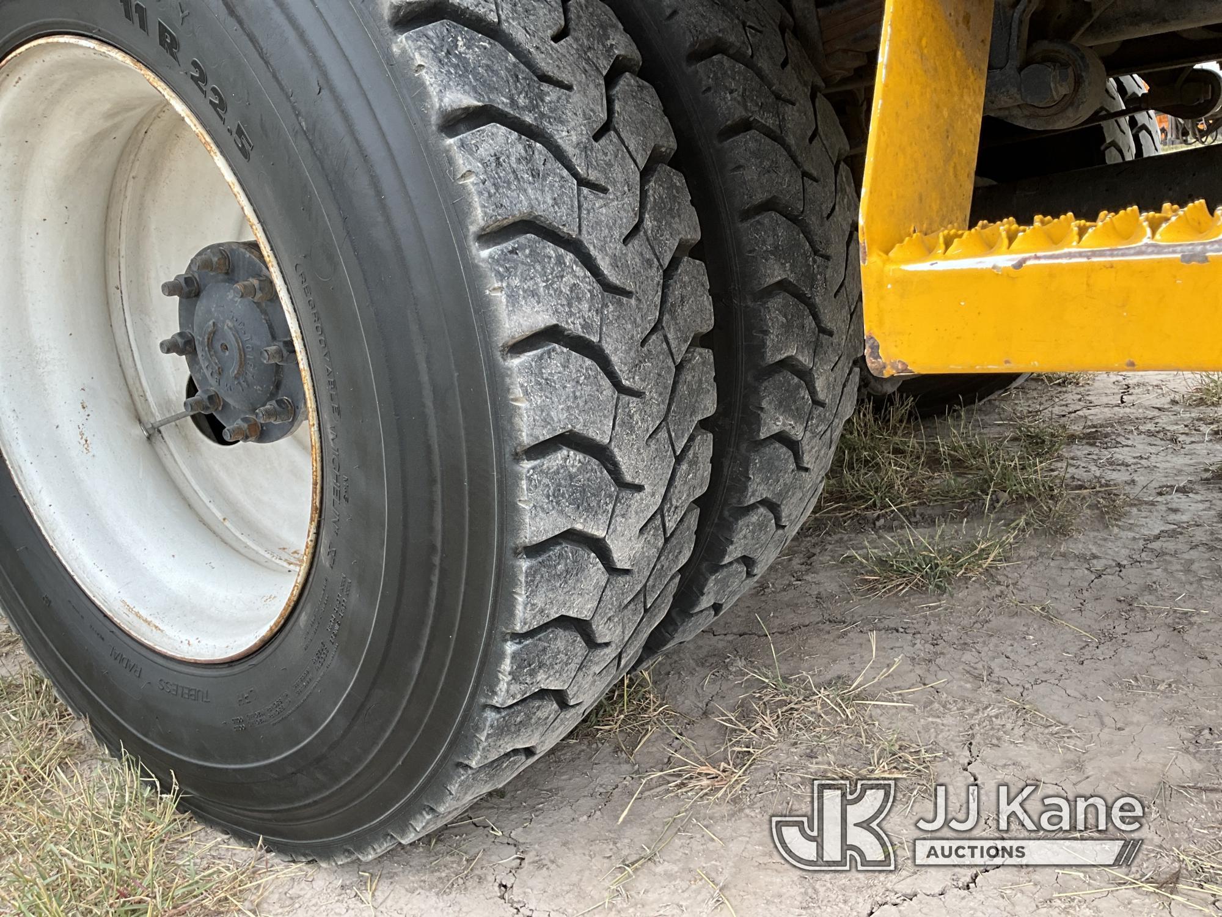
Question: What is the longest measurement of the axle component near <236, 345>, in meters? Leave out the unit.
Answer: 0.200

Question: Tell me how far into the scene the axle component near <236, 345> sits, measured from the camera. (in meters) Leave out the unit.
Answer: 1.481

